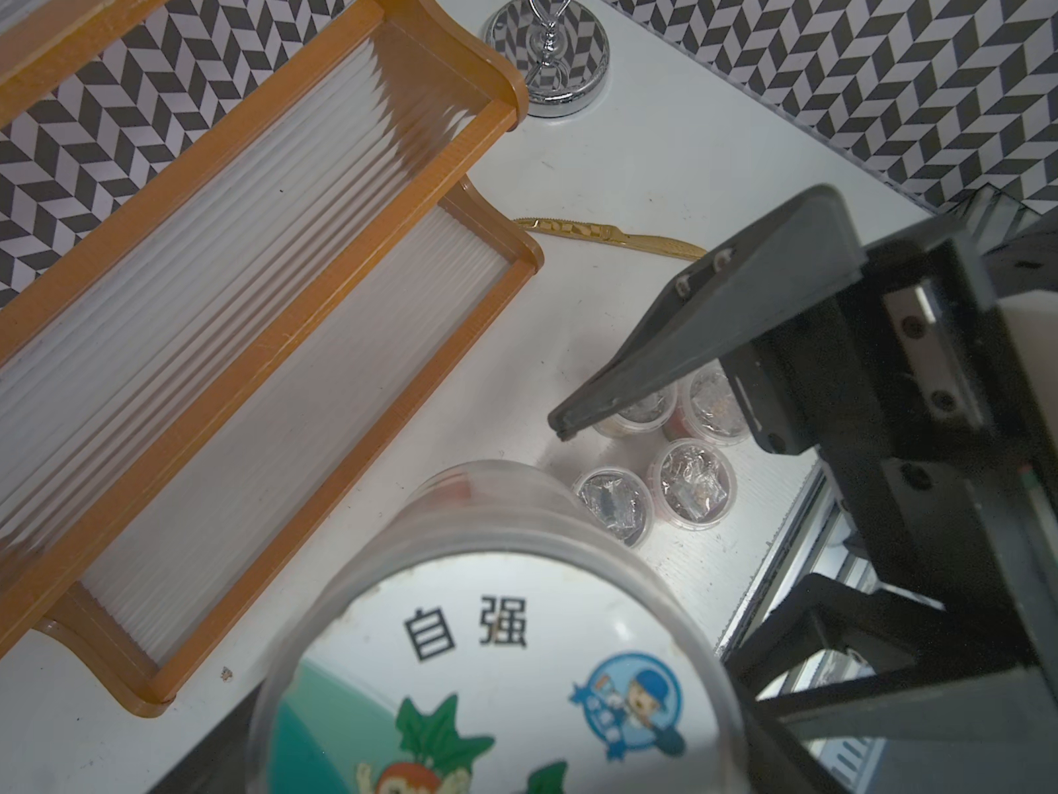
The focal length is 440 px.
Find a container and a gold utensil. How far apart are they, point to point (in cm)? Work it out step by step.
Container: pixel (693, 472), depth ≈ 36.0 cm
Gold utensil: pixel (600, 233), depth ≈ 47.0 cm
Gap across the image ≈ 23.0 cm
Depth gap = 47.0 - 36.0 = 11.0 cm
Total distance = √(gap across the image² + depth gap²) = √(23.0² + 11.0²) = 25.5 cm
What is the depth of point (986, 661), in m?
0.113
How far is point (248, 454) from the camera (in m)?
0.408
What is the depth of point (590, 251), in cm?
47.1
